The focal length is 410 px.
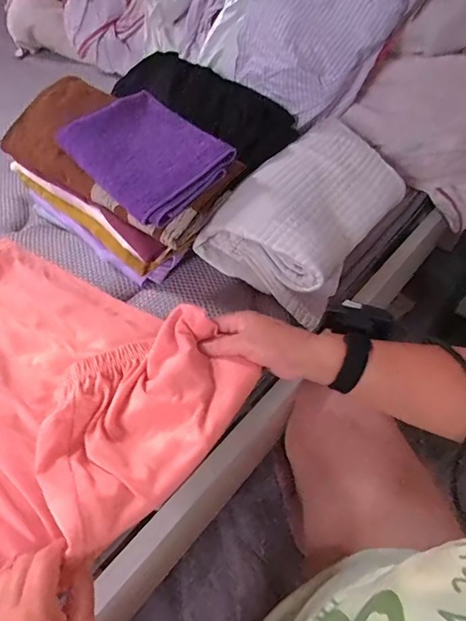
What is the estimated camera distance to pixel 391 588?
29.2 centimetres

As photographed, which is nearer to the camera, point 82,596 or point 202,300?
point 82,596

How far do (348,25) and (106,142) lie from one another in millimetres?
316

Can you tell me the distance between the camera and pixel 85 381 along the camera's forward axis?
39.5cm

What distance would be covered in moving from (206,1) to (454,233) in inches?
22.30

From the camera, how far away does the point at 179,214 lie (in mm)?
461

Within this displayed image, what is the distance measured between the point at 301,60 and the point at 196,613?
2.884ft

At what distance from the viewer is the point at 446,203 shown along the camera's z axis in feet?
2.160

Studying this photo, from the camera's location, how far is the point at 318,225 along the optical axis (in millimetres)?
491

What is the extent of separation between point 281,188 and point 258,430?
32.2 centimetres

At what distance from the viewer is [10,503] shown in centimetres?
35.2

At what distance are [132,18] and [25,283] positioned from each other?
590 millimetres

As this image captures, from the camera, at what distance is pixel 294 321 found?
19.93 inches

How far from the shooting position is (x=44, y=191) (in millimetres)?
554

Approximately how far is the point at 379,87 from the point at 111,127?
0.361 metres

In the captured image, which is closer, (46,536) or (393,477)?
(46,536)

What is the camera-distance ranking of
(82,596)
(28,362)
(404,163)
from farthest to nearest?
(404,163) → (28,362) → (82,596)

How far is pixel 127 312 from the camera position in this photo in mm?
489

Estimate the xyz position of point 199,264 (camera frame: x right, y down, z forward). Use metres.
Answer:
(-0.044, -0.061, 0.542)

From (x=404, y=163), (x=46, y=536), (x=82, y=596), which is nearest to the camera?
(x=82, y=596)

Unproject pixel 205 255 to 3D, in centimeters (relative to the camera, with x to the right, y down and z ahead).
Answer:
(-3.6, -7.2, 54.4)

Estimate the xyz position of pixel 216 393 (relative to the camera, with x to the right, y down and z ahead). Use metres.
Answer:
(-0.016, 0.082, 0.405)
